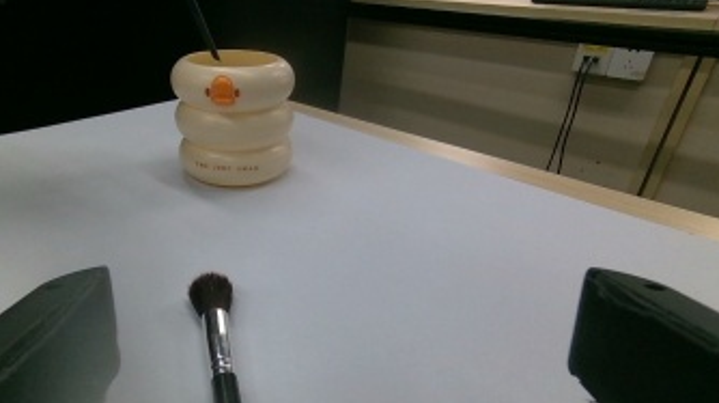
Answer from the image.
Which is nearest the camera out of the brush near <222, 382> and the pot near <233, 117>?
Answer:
brush
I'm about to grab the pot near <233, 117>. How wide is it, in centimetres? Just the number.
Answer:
9.7
